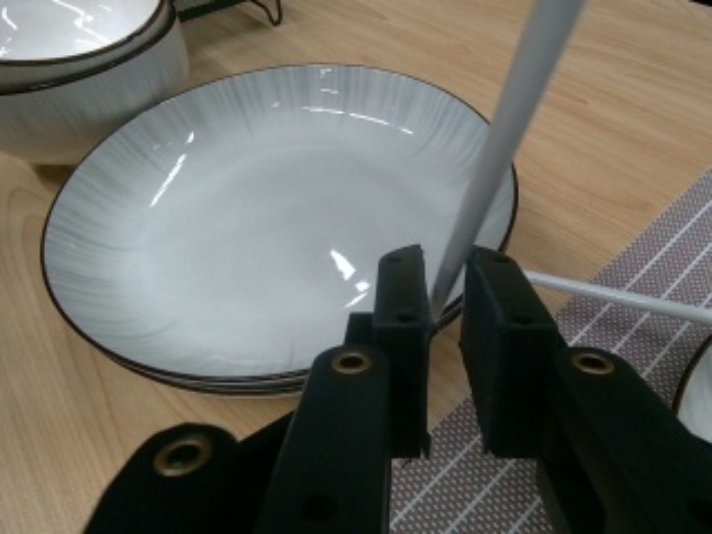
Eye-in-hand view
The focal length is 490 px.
How much farther away does the wide white plate near column 259, row 223 sit than the point at column 127, row 432?
[a] 2.8 cm
[b] 1.6 cm
[c] 5.0 cm
[d] 8.7 cm
Answer: [c] 5.0 cm
how far apart the wide white plate near column 259, row 223 and the small white bowl near column 25, row 76
[a] 5.4 cm
[b] 10.7 cm
Answer: [b] 10.7 cm
In terms of distance from the camera, does the point at column 483, row 412 exceed the point at column 590, row 245?
[a] Yes
[b] No
Answer: [b] No
Give the depth of the small white bowl near column 25, row 76 relative to the camera.
[a] 64.8 cm
[b] 20.3 cm
[c] 44.0 cm
[d] 29.9 cm
Answer: [b] 20.3 cm
How far off is the point at column 10, row 426 from whoever took this picture?
[a] 9.9 cm
[b] 17.8 cm
Answer: [b] 17.8 cm
how much behind the point at column 388, row 421 is the point at column 466, row 423
[a] 10.0 cm
[b] 21.9 cm
[c] 4.5 cm
Answer: [a] 10.0 cm
